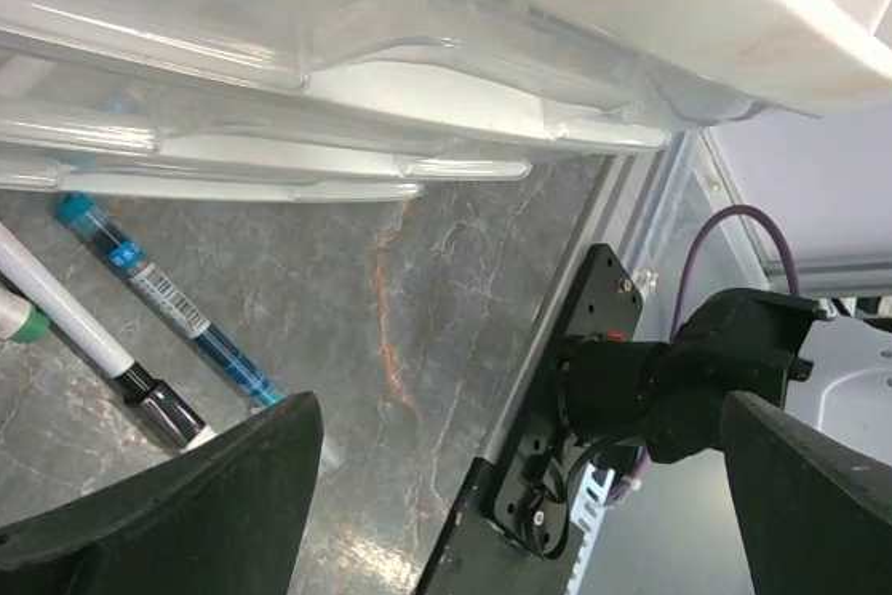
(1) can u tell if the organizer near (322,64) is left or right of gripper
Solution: left
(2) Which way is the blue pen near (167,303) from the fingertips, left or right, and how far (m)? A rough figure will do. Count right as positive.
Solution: -0.13
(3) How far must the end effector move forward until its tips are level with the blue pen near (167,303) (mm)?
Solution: 82
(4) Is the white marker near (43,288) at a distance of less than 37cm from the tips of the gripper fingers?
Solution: Yes
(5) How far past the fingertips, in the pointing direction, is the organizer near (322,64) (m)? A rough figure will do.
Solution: 0.04
